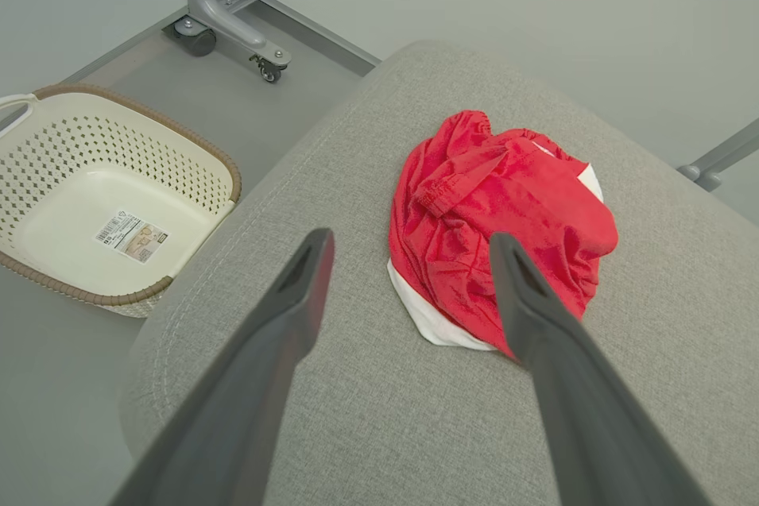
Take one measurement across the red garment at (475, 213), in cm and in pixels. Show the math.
True span ≈ 17.4 cm
Endpoints: (405, 165), (593, 293)
Span in the image = √((593 - 405)² + (293 - 165)²) = 227 px
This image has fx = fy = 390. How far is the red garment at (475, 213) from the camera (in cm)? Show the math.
Depth = focal length × true span / span in the image = 390 × 17.4 / 227 = 29.9 cm
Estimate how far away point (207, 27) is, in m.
0.727
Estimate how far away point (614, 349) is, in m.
0.293
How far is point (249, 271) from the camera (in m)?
0.264
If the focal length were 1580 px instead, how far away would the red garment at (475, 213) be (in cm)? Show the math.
Depth = focal length × true span / span in the image = 1580 × 17.4 / 227 = 121.1 cm
